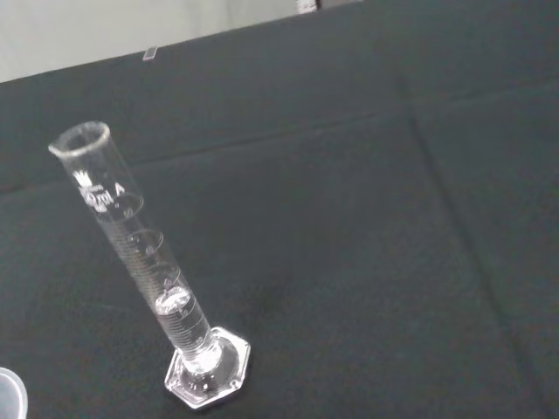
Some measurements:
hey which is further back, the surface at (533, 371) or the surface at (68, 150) The surface at (533, 371)
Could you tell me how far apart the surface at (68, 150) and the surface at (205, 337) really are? ~153 mm
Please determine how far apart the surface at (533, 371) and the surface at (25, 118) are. ~706 mm
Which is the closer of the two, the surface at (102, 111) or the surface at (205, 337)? The surface at (205, 337)
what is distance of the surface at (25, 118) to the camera ~756 mm
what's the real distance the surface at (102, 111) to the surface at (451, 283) ~530 mm
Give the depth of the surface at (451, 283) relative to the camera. ~384 mm
